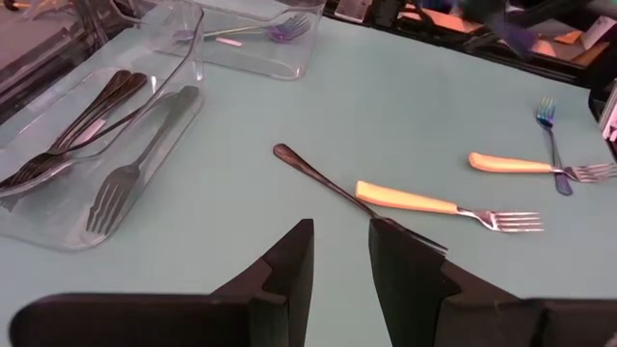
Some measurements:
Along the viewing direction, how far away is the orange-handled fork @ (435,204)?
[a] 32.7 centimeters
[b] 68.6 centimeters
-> a
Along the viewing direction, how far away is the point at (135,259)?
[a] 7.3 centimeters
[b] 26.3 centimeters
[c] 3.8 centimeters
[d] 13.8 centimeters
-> b
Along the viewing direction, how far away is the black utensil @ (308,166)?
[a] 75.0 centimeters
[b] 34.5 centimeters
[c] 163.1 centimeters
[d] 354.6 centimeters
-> b
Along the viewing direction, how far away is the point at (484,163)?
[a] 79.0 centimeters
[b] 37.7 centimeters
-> b
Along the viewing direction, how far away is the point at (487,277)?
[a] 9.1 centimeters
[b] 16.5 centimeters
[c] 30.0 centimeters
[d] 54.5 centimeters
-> c
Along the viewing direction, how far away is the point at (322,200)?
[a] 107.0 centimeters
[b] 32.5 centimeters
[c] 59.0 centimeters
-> b
